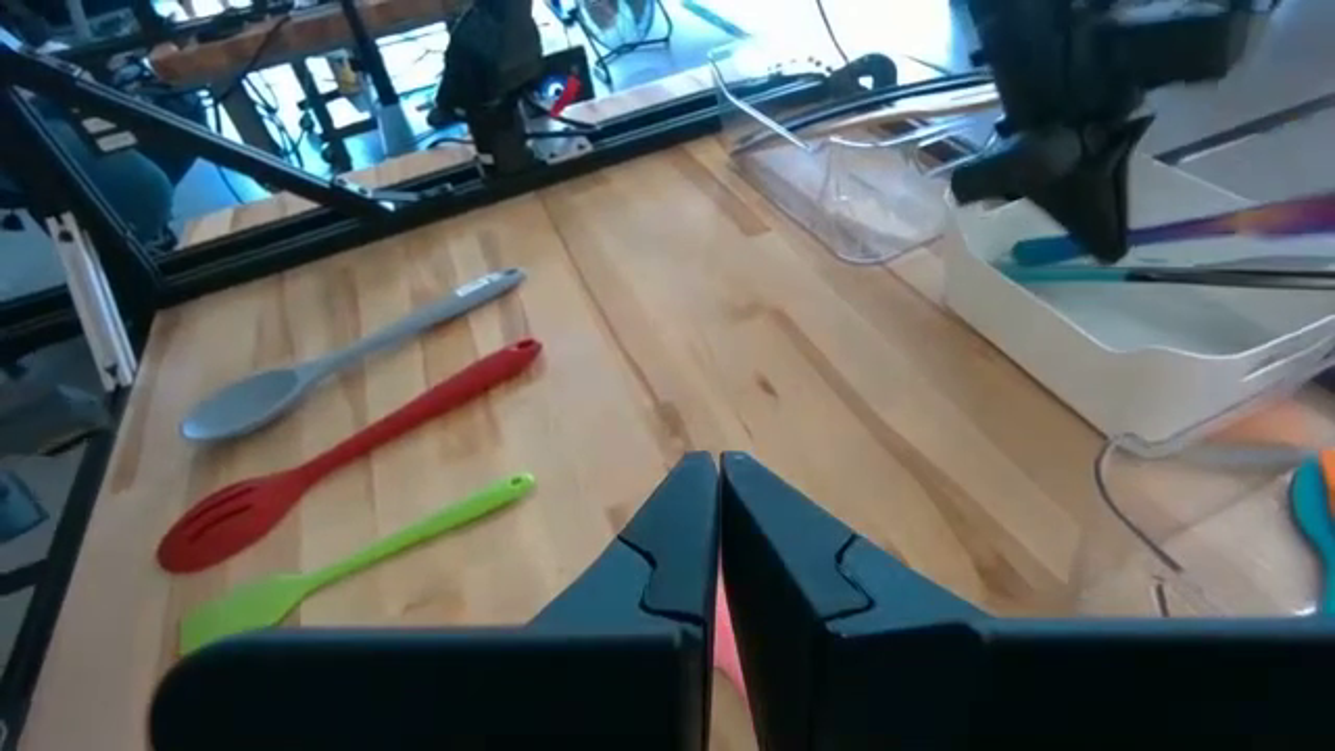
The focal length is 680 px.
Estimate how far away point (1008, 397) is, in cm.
41.6
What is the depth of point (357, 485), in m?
0.439
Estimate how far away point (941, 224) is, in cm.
55.5
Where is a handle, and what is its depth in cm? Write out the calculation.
Location: (512, 489)
Opposite edges: (309, 581), (533, 479)
Span in pixels = sqrt((533 - 309)^2 + (581 - 479)^2) = 246 px
Real span ≈ 13.8 cm
Distance from the camera = focal length * real span / span in pixels = 680 * 13.8 / 246 = 38.1 cm
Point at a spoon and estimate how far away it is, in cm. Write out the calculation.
Location: (247, 403)
Opposite edges: (186, 435), (518, 269)
Span in pixels = sqrt((518 - 186)^2 + (435 - 269)^2) = 371 px
Real span ≈ 27.2 cm
Distance from the camera = focal length * real span / span in pixels = 680 * 27.2 / 371 = 49.9 cm
